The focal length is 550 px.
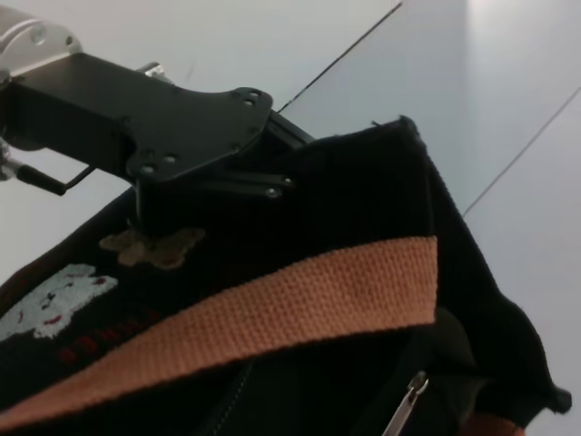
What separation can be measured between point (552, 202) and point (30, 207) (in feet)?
2.26

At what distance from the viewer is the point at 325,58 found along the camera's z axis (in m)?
0.92

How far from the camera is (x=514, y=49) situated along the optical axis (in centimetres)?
88.1

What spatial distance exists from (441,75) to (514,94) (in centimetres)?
11.4

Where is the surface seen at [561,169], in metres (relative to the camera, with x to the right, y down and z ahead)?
(0.380, -0.072, 0.796)

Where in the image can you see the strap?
(300, 304)

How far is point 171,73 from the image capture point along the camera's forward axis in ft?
2.51

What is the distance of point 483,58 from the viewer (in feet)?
2.90

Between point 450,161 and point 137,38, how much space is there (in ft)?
1.53

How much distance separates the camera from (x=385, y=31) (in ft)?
3.04

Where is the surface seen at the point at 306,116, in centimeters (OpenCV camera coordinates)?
(1.6, -16.5, 88.4)

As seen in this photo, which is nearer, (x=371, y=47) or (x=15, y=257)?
(x=15, y=257)

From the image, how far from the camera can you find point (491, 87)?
0.86 metres

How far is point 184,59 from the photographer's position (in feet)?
2.53

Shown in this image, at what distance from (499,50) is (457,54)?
64 mm

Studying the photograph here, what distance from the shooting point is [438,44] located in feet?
2.98
